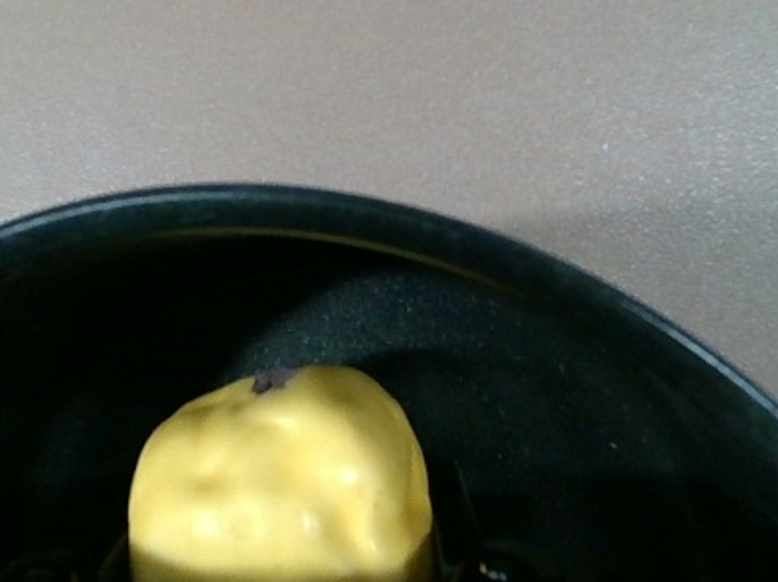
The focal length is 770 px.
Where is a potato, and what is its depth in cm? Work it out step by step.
Position in the image: (279, 527)
Endpoints: (129, 529), (431, 529)
Size in the image = 431 - 129 = 302 px
True size ≈ 4.6 cm
Distance from the camera = focal length · true size / size in the image = 770 · 4.6 / 302 = 11.7 cm
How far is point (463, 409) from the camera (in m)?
0.147
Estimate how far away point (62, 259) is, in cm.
11.0
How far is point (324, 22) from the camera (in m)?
0.170
